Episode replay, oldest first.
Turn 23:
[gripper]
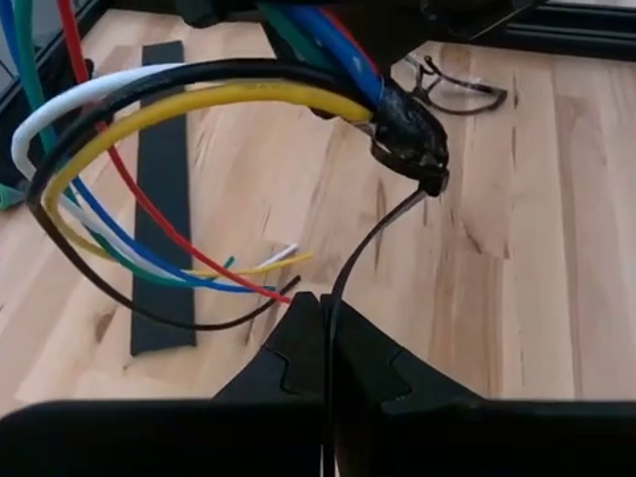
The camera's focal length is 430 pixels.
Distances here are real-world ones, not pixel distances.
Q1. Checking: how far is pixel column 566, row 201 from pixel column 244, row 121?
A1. 32.3 cm

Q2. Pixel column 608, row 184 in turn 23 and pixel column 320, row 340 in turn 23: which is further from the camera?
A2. Pixel column 608, row 184 in turn 23

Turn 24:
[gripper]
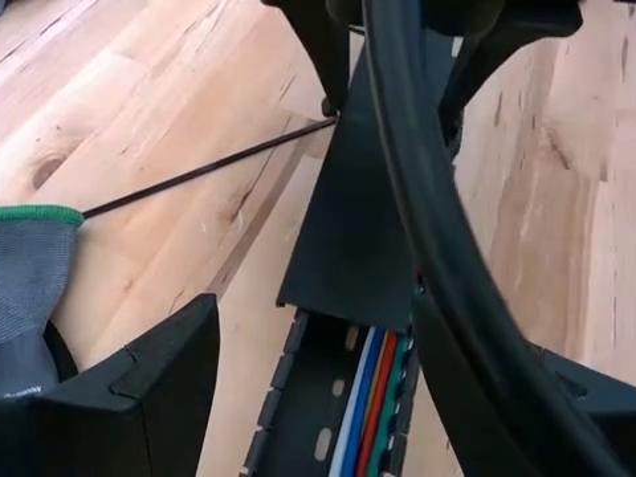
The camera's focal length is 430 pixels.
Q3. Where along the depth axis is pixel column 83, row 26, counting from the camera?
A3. 32.0 cm

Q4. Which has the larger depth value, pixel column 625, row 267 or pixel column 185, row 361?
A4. Pixel column 625, row 267

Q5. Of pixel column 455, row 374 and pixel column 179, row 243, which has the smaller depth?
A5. Pixel column 455, row 374

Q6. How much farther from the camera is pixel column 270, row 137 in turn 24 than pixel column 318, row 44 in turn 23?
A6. 17.7 cm

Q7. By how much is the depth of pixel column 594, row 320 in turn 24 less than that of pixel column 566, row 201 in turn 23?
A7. 17.8 cm

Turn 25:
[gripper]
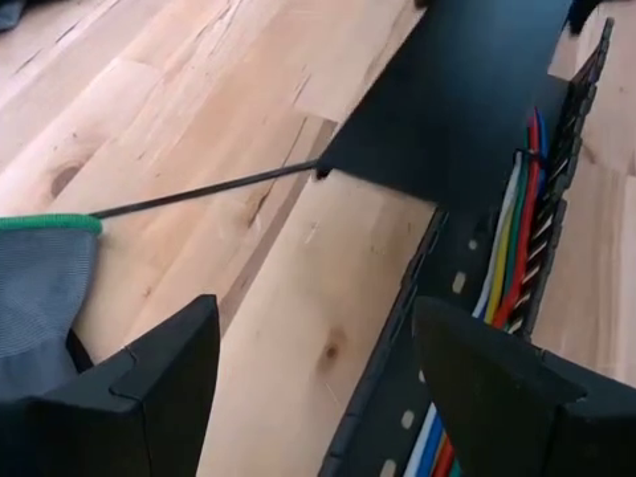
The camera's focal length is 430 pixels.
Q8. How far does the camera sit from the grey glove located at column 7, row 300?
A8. 18.8 cm

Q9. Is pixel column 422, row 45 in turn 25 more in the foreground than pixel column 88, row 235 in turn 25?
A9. Yes

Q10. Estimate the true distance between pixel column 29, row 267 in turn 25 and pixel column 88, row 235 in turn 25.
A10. 3.1 cm

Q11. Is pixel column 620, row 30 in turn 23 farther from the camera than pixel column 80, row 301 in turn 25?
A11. Yes

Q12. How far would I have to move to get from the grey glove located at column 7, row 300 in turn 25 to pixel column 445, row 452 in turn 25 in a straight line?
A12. 20.9 cm

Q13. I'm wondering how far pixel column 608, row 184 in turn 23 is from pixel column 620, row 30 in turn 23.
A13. 22.5 cm

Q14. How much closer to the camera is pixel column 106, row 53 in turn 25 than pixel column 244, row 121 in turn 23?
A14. 15.3 cm

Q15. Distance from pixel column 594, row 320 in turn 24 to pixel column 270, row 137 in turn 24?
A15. 20.7 cm

